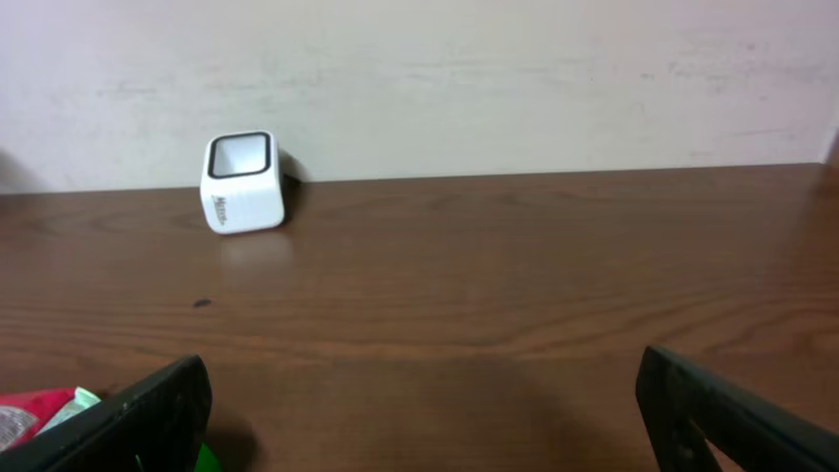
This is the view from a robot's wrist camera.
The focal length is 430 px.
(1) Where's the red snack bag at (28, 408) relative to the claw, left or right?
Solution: left
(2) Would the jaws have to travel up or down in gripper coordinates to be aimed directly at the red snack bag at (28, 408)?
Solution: down
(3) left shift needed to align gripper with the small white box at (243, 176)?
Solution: yes
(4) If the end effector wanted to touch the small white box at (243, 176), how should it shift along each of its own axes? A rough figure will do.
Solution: left: 20 centimeters, then down: 7 centimeters, then forward: 39 centimeters
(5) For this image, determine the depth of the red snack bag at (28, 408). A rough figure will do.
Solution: 27 centimeters
